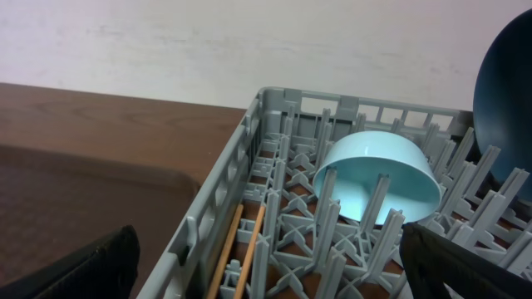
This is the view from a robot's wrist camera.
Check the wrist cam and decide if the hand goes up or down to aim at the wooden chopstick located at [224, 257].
down
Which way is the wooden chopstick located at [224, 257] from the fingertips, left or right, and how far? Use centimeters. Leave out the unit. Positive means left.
3.8
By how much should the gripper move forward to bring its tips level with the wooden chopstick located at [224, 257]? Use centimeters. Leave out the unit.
11.9
